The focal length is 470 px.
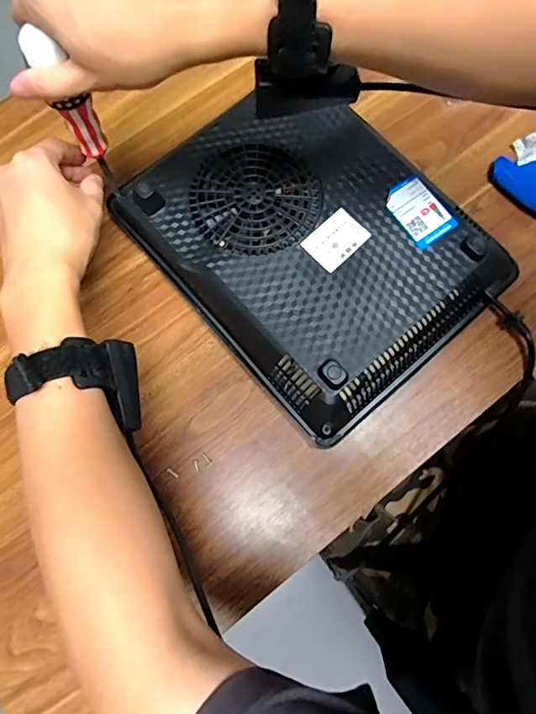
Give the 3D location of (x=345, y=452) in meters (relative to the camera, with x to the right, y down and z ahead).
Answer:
(0.074, 0.091, 0.449)

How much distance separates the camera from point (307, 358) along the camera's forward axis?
0.417 m

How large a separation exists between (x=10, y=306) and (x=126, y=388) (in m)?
0.093

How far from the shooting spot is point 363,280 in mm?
431

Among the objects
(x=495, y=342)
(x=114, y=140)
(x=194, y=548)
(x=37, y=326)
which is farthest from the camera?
(x=114, y=140)

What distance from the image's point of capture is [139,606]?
23.7 cm

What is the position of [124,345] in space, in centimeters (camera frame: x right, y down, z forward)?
(-10.8, -0.9, 35.6)

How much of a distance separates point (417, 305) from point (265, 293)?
0.451 feet

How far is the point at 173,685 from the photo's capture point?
0.220 metres

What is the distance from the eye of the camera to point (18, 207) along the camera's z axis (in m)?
0.323

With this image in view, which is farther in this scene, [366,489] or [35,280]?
[366,489]

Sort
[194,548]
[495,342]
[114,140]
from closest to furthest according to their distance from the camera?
[194,548]
[495,342]
[114,140]

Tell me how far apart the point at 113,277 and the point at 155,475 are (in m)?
0.206

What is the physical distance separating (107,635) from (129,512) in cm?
6.0

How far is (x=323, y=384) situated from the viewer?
0.410 m

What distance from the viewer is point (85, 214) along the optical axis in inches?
13.47

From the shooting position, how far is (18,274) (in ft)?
1.016

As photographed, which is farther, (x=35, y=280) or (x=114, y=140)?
(x=114, y=140)

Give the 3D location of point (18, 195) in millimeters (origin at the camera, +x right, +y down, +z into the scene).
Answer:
(-173, -112, 325)

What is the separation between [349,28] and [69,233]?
21.5 cm

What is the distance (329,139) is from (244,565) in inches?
16.28

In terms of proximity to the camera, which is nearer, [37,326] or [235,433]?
[37,326]

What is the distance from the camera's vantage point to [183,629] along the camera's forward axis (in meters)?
0.242
